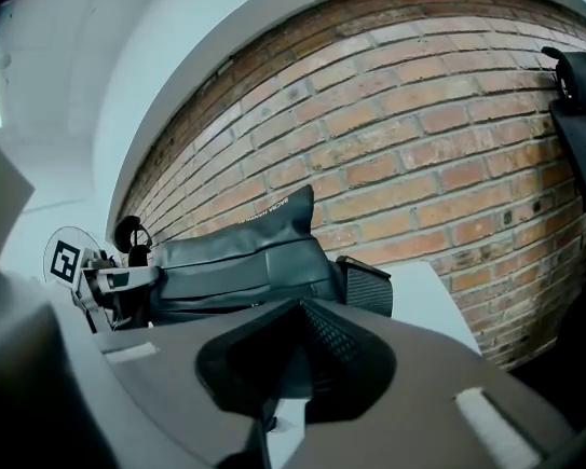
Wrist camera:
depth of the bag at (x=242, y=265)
161 millimeters.
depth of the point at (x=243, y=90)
349 millimeters.
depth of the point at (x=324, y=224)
367 millimeters.
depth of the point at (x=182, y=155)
521 millimeters.
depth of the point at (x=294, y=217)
156 millimeters.
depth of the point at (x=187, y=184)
546 millimeters.
